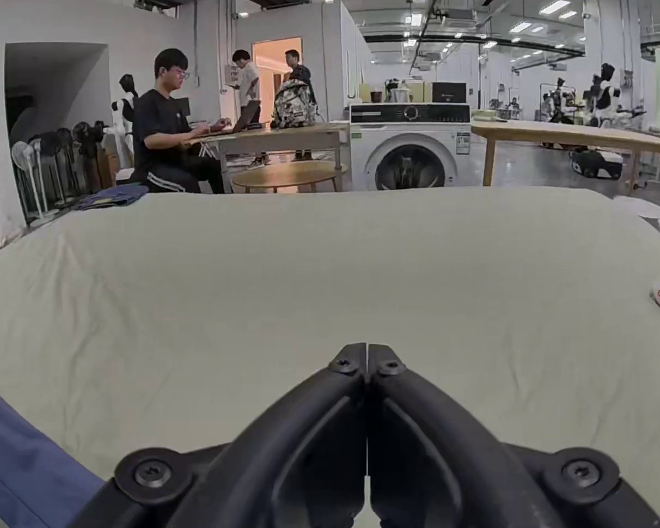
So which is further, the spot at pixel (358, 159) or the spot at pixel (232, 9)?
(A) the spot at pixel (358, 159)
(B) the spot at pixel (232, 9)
B
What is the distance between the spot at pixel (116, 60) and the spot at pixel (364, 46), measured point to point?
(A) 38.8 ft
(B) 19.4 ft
B
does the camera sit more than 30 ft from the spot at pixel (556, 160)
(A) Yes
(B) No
B
